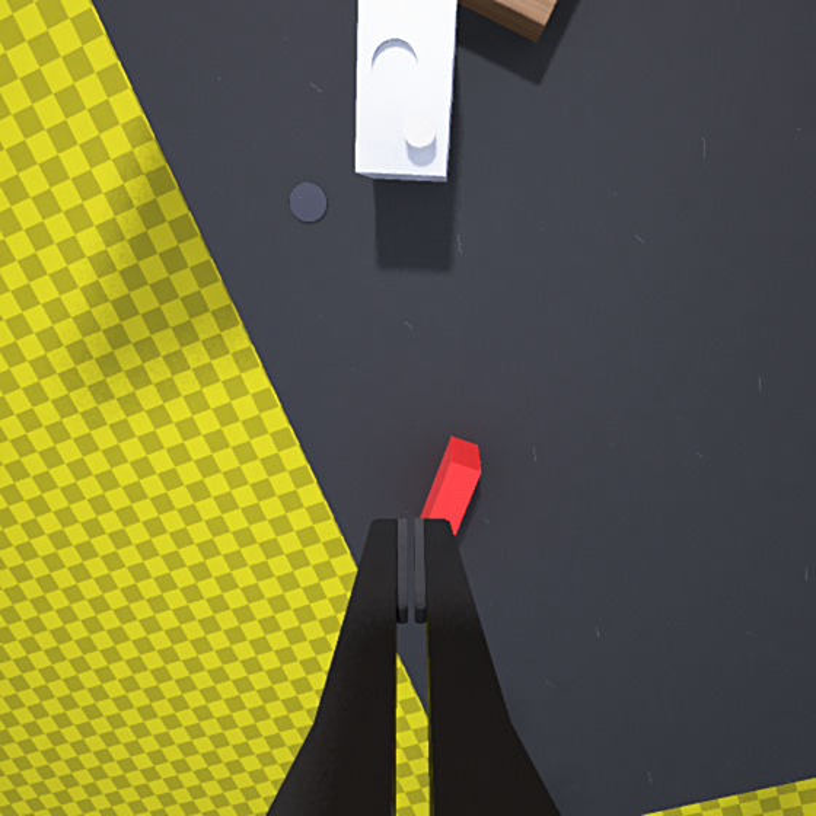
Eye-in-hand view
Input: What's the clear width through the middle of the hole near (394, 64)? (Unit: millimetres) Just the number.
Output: 24
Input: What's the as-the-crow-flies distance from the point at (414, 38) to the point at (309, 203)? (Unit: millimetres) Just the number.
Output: 130
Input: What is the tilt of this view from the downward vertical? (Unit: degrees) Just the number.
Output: 18
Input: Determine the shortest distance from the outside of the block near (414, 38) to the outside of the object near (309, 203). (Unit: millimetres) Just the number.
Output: 33
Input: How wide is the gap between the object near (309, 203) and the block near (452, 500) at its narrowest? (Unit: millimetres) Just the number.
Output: 176
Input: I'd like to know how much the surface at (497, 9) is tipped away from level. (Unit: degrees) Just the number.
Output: 89
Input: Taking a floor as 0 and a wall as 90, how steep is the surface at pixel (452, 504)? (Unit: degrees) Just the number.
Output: 0
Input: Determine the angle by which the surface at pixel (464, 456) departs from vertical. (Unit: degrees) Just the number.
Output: 0
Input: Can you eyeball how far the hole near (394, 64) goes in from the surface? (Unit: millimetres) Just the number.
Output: 5
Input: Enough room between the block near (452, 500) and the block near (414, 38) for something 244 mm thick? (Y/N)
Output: N
